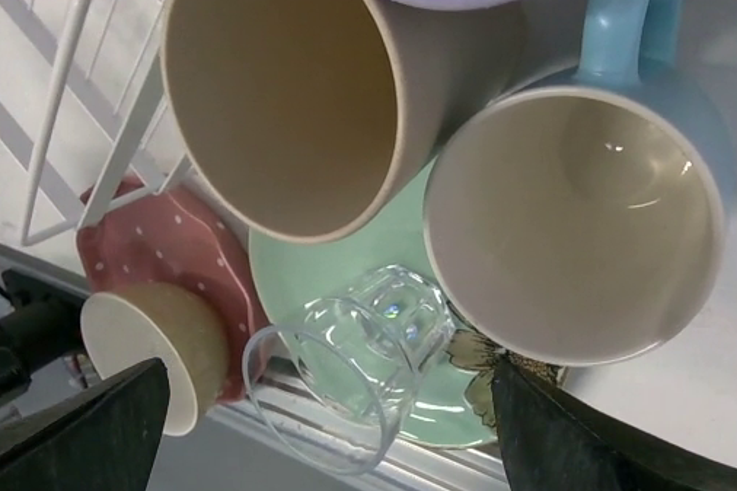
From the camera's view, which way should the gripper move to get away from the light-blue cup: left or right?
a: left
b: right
a: left
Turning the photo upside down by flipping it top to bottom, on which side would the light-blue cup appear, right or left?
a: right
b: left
a: right
